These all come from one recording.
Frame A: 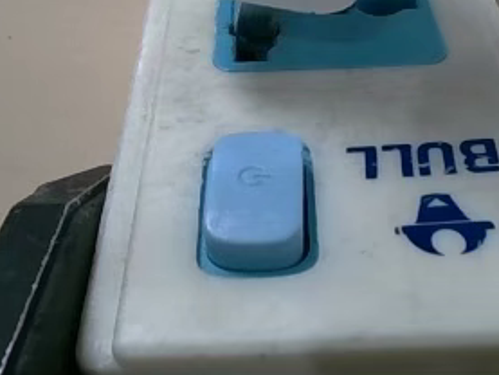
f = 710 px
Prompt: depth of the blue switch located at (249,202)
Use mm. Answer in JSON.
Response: {"result_mm": 73}

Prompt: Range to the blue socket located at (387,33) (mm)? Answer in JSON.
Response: {"result_mm": 93}

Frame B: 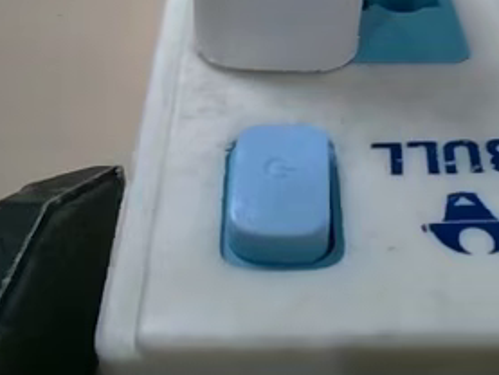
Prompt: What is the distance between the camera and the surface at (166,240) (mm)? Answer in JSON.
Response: {"result_mm": 75}

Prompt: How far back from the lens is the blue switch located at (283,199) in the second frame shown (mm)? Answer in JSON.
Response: {"result_mm": 74}

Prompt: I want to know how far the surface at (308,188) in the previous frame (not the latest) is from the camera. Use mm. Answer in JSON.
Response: {"result_mm": 77}

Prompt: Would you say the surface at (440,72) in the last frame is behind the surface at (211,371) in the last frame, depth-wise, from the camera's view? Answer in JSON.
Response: {"result": true}

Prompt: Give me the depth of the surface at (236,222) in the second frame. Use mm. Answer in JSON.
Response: {"result_mm": 71}

